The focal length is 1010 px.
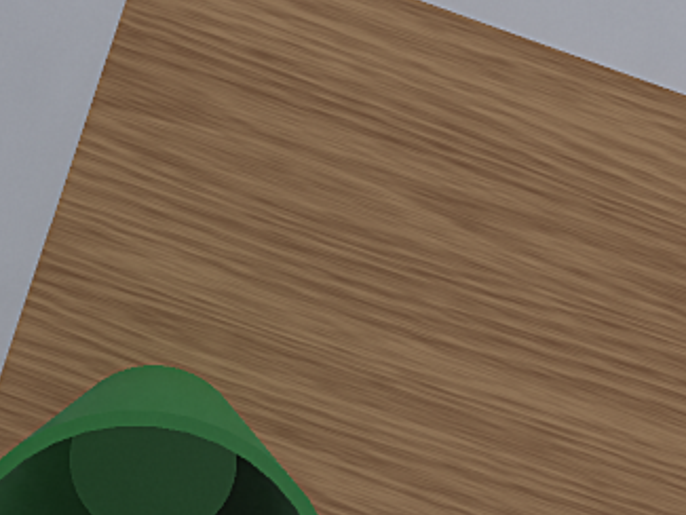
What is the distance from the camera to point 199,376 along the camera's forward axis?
0.29m

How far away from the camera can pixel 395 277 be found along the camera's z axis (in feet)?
0.99

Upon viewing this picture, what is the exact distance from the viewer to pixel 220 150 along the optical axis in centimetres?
29.1

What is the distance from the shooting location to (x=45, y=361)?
28.7 cm

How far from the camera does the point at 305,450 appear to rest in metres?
0.30

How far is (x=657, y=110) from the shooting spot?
0.31m

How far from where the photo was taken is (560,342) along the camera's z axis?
31.1cm
